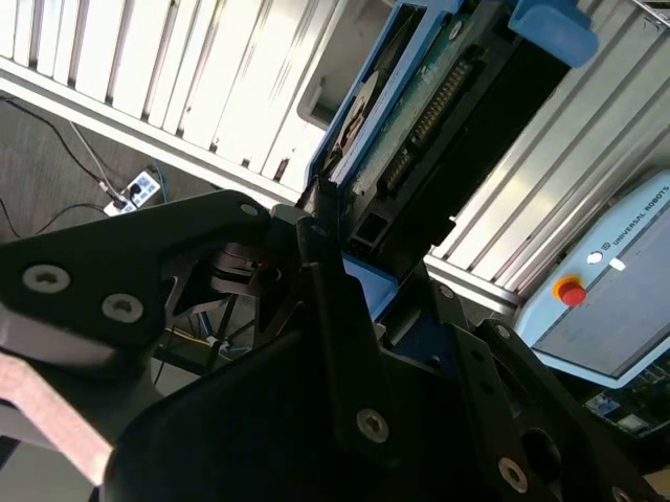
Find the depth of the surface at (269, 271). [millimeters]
Estimated at 112 mm.
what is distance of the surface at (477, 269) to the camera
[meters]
About 0.556 m from the camera.
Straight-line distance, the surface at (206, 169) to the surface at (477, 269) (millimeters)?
About 370 mm apart.
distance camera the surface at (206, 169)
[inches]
19.3 in.
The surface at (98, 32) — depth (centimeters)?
41.5 cm or so.
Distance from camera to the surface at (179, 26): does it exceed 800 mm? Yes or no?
No.
